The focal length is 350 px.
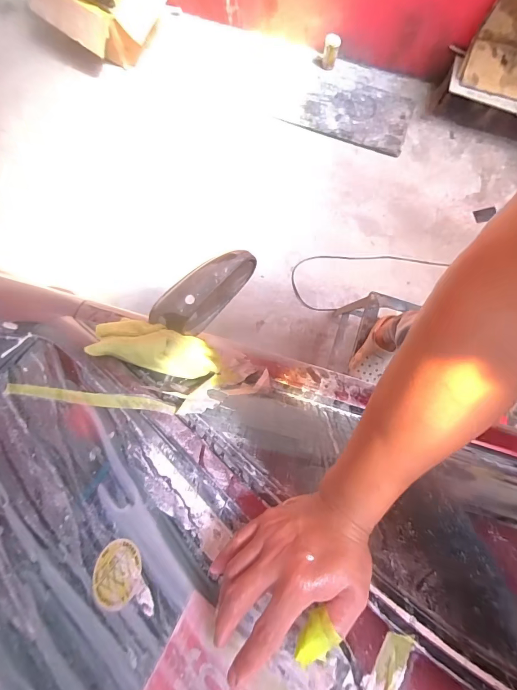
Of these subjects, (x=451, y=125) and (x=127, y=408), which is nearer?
(x=127, y=408)

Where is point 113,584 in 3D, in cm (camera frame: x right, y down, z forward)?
(-15.0, 25.0, 37.0)

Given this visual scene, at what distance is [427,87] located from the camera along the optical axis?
2.106 m

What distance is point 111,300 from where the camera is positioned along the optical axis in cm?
152.5

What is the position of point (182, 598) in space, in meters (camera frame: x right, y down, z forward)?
(-0.072, 0.239, 0.336)

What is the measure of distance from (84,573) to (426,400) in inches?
15.89

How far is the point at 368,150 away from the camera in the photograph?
1.942 metres

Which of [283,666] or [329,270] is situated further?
[329,270]

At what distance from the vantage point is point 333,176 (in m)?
1.881

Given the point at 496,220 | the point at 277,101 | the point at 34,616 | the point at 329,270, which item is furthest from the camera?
the point at 277,101

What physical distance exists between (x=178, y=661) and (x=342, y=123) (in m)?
2.332

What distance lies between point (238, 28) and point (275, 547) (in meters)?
2.667

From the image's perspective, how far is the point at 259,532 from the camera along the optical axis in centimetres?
31.1

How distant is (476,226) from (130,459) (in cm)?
205.5

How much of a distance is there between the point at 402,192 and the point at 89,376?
193.1 centimetres

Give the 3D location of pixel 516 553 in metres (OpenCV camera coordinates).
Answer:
(0.286, 0.231, 0.394)

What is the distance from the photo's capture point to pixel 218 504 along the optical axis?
1.190 ft

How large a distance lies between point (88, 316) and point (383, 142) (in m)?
1.920

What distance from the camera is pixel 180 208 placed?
226.3 cm

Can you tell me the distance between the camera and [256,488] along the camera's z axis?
1.238ft

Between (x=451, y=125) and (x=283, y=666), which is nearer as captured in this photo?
(x=283, y=666)

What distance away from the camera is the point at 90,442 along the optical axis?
0.484m

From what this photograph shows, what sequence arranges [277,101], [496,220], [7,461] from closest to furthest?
[496,220]
[7,461]
[277,101]
